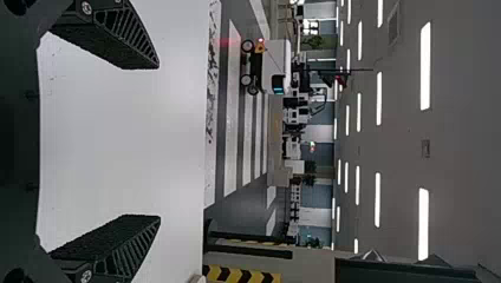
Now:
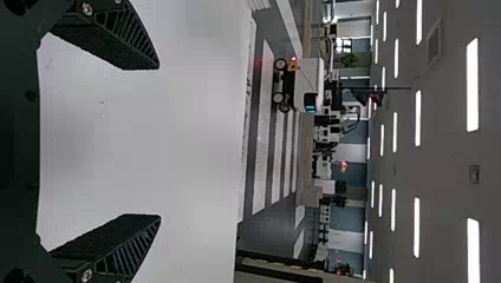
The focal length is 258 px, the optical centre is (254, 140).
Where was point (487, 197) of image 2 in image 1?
[436, 168]
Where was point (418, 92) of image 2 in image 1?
[379, 73]
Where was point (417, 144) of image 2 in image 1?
[378, 123]
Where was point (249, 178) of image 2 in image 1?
[220, 161]
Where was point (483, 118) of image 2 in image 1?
[435, 97]
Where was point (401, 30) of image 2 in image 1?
[364, 11]
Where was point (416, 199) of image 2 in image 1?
[377, 174]
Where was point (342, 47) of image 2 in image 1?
[309, 29]
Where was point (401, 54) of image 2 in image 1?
[364, 36]
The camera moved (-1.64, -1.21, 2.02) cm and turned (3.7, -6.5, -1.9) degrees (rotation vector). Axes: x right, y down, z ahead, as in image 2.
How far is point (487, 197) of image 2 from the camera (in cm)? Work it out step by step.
Same point in image 1: (436, 168)
Lens distortion: small
Without the rotation = (436, 168) rotated by (-3.7, 6.5, 1.9) degrees = (485, 196)
Disparity in x = 485 - 487 = -2 px, too small to triangulate
Depth ≈ 303.7 cm
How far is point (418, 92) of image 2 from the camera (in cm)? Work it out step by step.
Same point in image 1: (379, 73)
Lens distortion: small
Without the rotation = (379, 73) rotated by (-3.7, 6.5, 1.9) degrees = (417, 92)
Disparity in x = 417 - 418 = -1 px, too small to triangulate
Depth ≈ 580.7 cm
